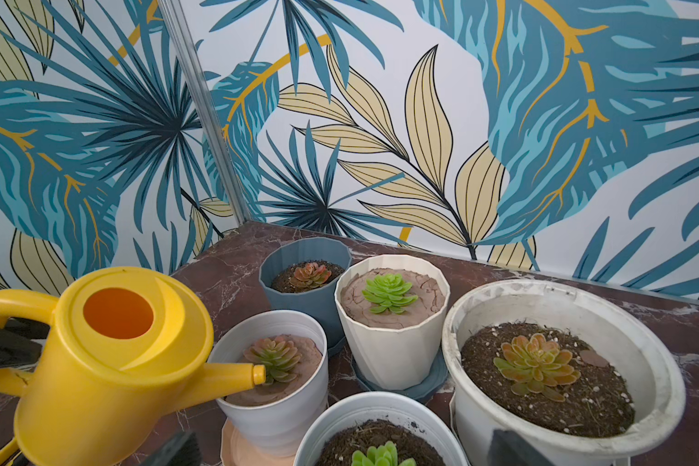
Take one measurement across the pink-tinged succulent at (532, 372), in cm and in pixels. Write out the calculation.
Real size ~ 5.8 cm
Edges: (519, 395), (553, 341)
Apparent size = sqrt((553 - 519)**2 + (395 - 341)**2) = 64 px
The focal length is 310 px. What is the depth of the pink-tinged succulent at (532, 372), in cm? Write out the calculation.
Depth = focal length * real size / apparent size = 310 * 5.8 / 64 = 28.1 cm
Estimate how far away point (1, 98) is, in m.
0.503
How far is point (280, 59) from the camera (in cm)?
63.3
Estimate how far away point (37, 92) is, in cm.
53.8
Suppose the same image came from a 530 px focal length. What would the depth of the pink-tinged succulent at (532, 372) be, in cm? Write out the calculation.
Depth = focal length * real size / apparent size = 530 * 5.8 / 64 = 48.0 cm
